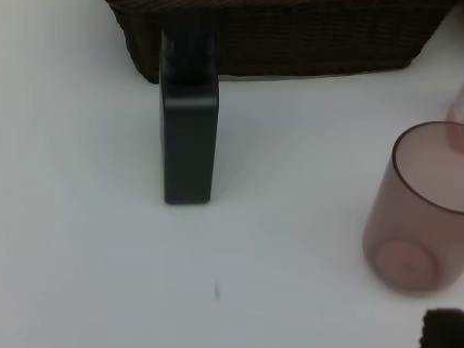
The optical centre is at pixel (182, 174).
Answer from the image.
1. Give the position of the purplish cup in the camera frame (x right, y down, z forward), in centimetres.
[13.6, 1.8, 35.1]
2. I'm trying to figure out where the dark green pump bottle is compared to the tips of the gripper fingers. Can you give me x, y, z in centimetres? The axes follow the camera: x right, y down, z forward.
[0.0, -5.6, 27.8]
